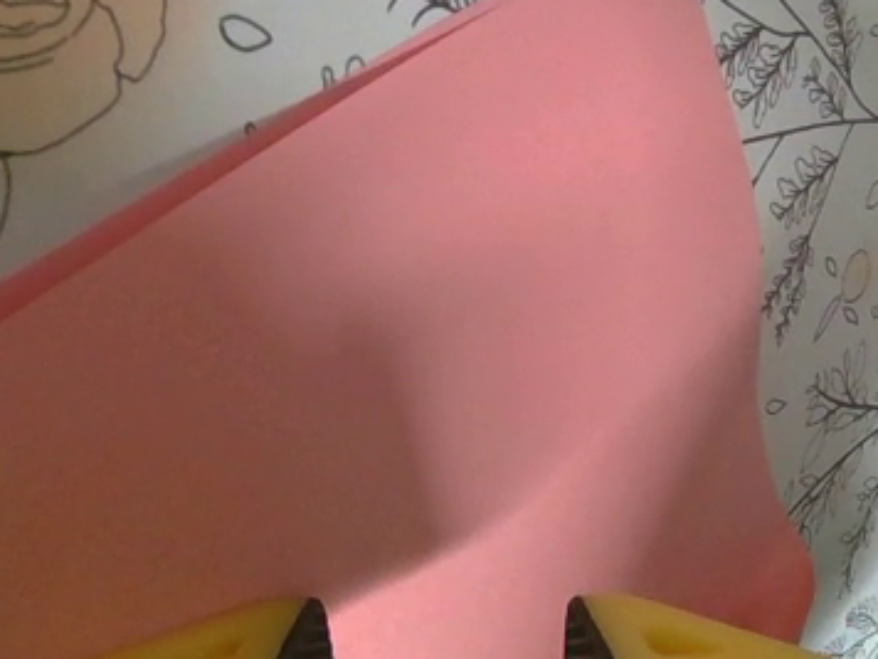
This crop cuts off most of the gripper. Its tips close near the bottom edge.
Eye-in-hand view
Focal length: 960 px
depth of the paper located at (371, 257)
Around 9 cm.
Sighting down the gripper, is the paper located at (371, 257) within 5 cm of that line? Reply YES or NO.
YES.
